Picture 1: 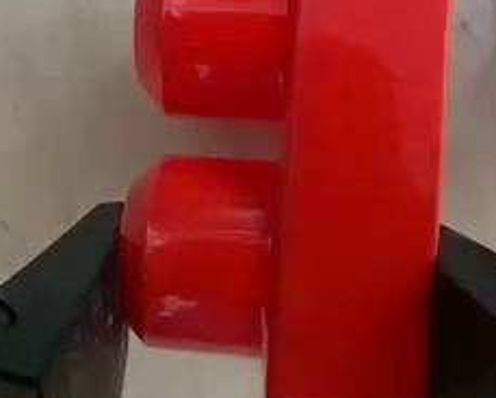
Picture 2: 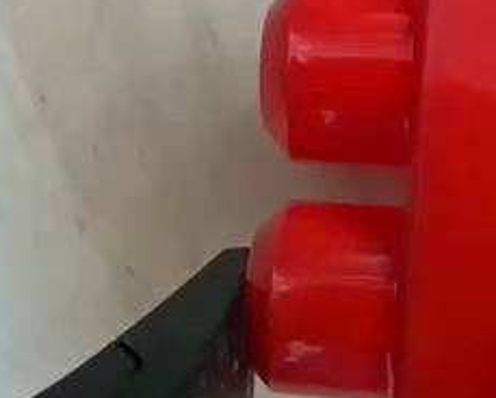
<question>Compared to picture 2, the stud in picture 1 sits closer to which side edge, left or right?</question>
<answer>left</answer>
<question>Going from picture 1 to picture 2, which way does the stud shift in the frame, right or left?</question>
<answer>right</answer>
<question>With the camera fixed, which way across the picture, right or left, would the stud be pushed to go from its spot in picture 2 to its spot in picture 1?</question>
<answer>left</answer>
